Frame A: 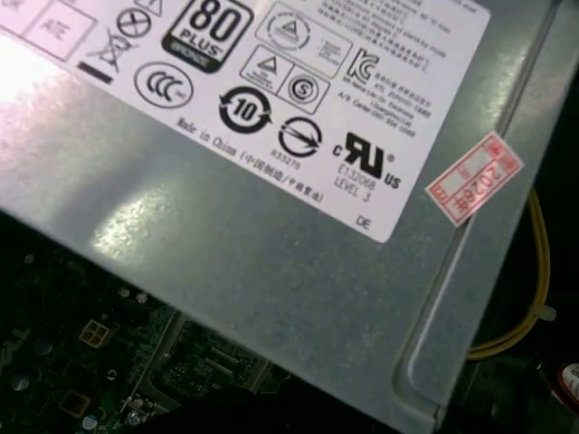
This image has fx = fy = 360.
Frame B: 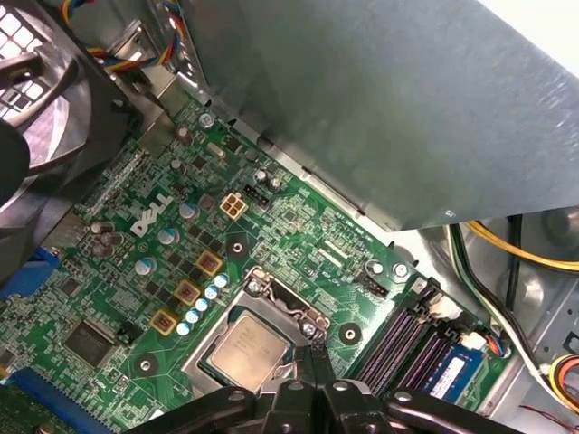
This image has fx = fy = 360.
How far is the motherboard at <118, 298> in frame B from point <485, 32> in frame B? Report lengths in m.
~0.187 meters.
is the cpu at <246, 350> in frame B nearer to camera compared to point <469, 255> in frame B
Yep.
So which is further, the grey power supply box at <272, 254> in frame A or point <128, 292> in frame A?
Point <128, 292> in frame A.
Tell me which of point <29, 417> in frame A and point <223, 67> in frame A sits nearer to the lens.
Point <223, 67> in frame A.
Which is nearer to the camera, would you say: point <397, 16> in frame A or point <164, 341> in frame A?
Point <397, 16> in frame A.
